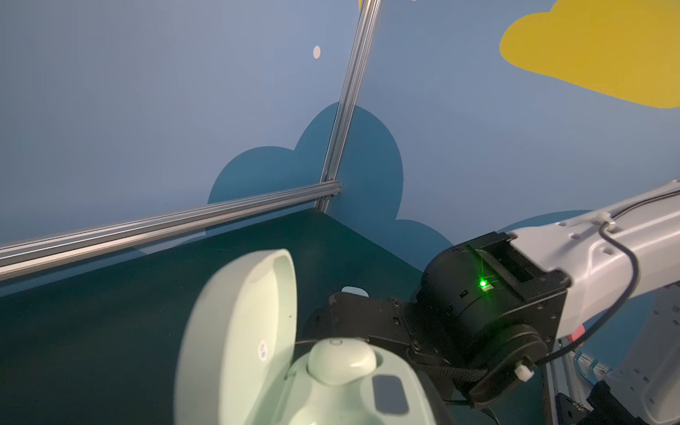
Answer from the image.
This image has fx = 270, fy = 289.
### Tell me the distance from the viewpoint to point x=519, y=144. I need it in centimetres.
59.4

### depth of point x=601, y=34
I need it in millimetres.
505

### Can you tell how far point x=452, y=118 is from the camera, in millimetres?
652

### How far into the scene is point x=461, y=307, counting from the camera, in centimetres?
17.6

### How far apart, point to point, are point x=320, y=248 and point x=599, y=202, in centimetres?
60.3

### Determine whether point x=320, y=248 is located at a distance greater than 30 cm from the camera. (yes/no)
yes

